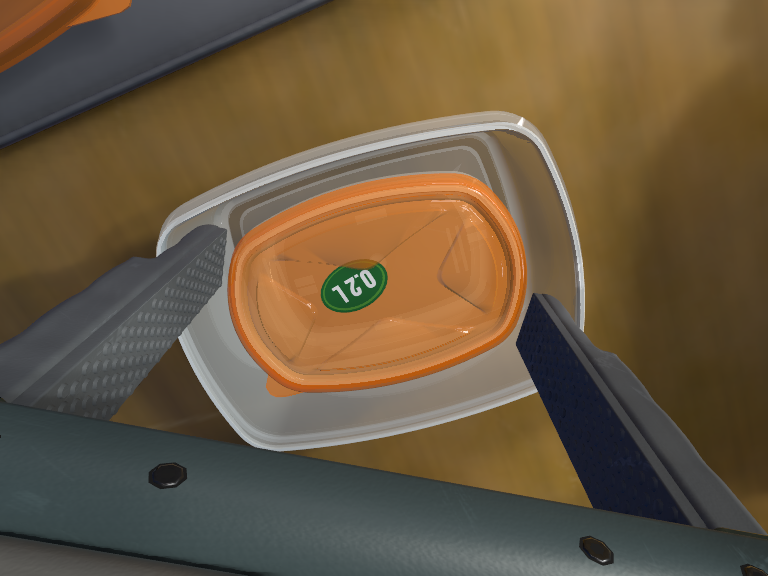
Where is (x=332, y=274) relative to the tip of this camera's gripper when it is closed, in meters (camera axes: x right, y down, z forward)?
(-0.017, -0.005, -0.007)

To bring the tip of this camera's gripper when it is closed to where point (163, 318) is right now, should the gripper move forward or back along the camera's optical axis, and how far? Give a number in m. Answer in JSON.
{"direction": "back", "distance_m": 0.062}

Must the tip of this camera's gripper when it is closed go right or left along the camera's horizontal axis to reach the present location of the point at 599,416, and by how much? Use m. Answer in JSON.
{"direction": "right", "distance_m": 0.060}

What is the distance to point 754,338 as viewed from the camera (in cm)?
25.7

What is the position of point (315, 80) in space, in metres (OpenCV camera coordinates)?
(-0.028, -0.085, 0.215)

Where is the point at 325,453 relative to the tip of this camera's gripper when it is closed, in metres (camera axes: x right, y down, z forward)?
(-0.029, 0.089, 0.076)

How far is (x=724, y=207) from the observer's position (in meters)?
0.233

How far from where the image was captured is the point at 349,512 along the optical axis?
69 millimetres

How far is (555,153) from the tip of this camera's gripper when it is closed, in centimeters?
9.7

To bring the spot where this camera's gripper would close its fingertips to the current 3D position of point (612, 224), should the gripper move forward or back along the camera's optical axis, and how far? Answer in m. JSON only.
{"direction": "forward", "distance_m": 0.028}

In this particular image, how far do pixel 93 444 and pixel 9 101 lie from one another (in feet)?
0.686

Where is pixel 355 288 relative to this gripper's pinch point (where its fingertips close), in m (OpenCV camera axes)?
(-0.008, 0.000, -0.005)

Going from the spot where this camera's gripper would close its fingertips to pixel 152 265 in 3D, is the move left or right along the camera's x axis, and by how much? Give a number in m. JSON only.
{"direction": "left", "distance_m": 0.065}

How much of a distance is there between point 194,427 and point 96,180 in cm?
13.3

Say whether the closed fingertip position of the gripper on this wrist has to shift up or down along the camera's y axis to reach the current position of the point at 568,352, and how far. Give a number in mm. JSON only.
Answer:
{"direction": "down", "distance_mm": 20}

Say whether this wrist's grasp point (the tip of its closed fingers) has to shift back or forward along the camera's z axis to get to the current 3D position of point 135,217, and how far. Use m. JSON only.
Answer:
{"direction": "forward", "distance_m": 0.029}

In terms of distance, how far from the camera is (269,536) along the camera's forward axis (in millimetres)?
63

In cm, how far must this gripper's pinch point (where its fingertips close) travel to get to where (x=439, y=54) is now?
9.8

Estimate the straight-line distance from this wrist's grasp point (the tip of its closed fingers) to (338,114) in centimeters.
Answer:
7.6

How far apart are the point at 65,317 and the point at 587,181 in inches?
7.98
